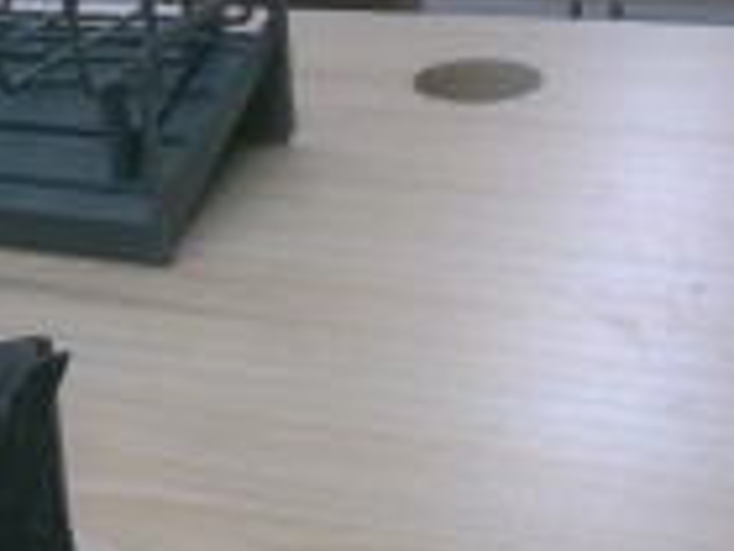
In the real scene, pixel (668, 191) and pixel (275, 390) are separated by 160 mm, point to point.
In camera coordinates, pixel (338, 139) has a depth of 421 mm.
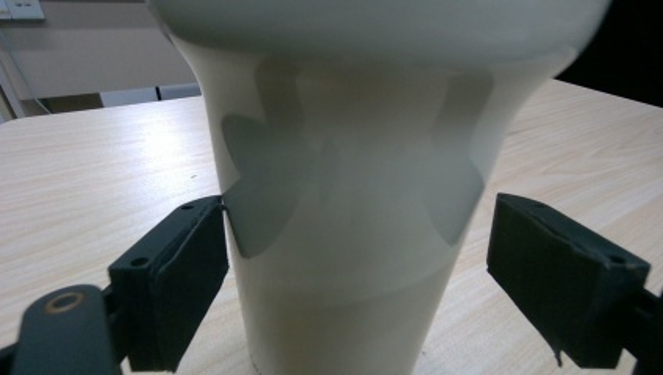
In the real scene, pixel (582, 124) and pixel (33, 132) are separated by 704 mm, point to point.
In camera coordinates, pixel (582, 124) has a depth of 498 mm.
